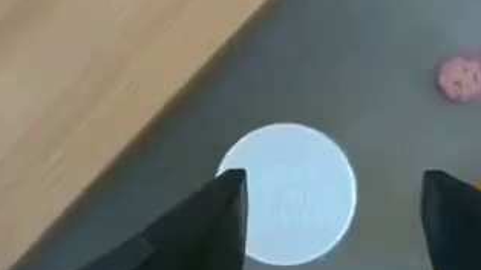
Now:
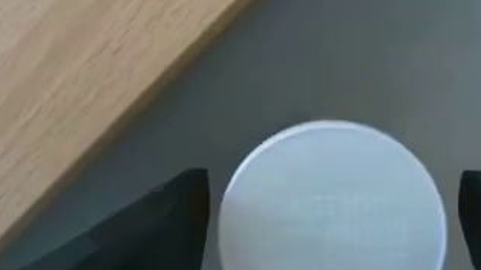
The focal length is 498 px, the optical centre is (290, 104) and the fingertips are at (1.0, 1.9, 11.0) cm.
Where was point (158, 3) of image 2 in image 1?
[164, 56]
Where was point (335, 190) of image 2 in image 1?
[288, 170]
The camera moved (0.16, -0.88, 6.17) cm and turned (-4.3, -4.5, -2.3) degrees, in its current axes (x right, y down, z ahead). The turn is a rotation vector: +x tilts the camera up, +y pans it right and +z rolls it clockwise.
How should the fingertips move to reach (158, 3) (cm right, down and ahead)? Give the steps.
In image 1: (164, 56)
Lens distortion: small
Without the rotation = (164, 56) rotated by (4.3, 4.5, 2.3) degrees = (207, 15)
Disparity in x = 207 - 158 = 49 px
Pixels from centre = 207 - 290 = -83 px
Depth = (focal length · move right - pixels from centre · move ahead) / disparity = (498 · 0.16 - (-83) · 6.17) / 49 = (79.68 - (-512.11)) / 49 = 591.79 / 49 = 12.1 cm
Right of the camera = (x - centre x) · depth / focal length = (158 - 290) · 12.1 / 498 = -3.2 cm
Down from the camera = (y - centre y) · depth / focal length = (3 - 104) · 12.1 / 498 = -2.5 cm
From the fingertips = (right, down, depth) - fingertips = (-3.2, -2.5, 12.1) - (1.0, 1.9, 11.0) = (-4.2, -4.4, 1.1) cm
Between the fingers? no
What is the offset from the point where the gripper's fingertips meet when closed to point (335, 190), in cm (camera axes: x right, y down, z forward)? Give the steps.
In image 1: (288, 170)
Lens distortion: small
Without the rotation = (288, 170) rotated by (4.3, 4.5, 2.3) degrees = (325, 133)
Disparity in y = 133 - 190 = -57 px
Pixels from centre = 133 - 104 = 29 px
Depth = (focal length · move down - pixels from centre · move ahead) / disparity = (498 · (-0.88) - 29 · 6.17) / (-57) = (-438.24 - 178.93) / (-57) = -617.17 / (-57) = 10.8 cm
Right of the camera = (x - centre x) · depth / focal length = (335 - 290) · 10.8 / 498 = 1.0 cm
Down from the camera = (y - centre y) · depth / focal length = (190 - 104) · 10.8 / 498 = 1.9 cm
From the fingertips = (right, down, depth) - fingertips = (1.0, 1.9, 10.8) - (1.0, 1.9, 11.0) = (0.0, 0.0, -0.2) cm
Between the fingers? yes
